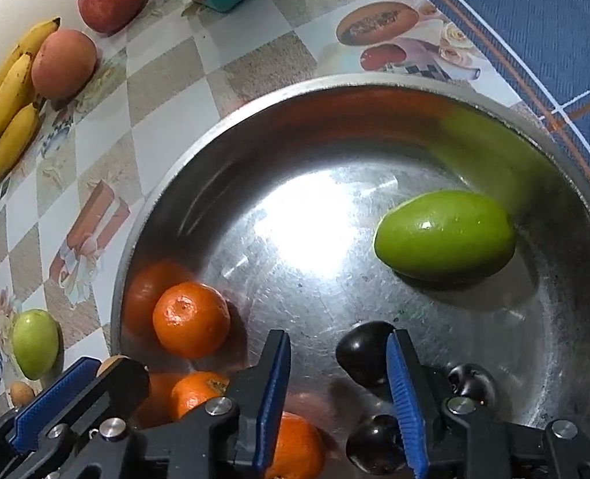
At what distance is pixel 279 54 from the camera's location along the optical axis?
8.09 inches

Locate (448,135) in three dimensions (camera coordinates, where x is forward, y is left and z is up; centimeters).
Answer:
(14.2, -6.7, 4.7)

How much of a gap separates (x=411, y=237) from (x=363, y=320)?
0.05 meters

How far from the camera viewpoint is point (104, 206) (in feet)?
0.74

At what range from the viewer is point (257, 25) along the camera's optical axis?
0.22m

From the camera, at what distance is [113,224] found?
219 millimetres

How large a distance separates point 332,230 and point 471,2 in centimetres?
17.9

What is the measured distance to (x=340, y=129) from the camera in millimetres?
163

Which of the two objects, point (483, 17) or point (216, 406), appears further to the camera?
point (483, 17)

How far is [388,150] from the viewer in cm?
16.1

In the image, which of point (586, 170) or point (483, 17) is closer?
point (586, 170)

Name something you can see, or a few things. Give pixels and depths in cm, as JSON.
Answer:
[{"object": "green mango", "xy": [446, 235], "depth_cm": 12.0}, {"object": "orange tangerine", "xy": [190, 320], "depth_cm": 15.1}, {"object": "dark plum", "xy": [366, 352], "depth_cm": 12.7}]

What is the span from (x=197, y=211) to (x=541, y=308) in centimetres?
17.2

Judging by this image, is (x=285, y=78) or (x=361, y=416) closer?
(x=361, y=416)

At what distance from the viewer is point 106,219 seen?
8.80 inches

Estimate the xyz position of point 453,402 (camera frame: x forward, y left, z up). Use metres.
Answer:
(0.073, -0.038, -0.040)

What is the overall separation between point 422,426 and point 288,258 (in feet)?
0.37

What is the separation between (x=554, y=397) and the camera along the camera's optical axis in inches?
4.35
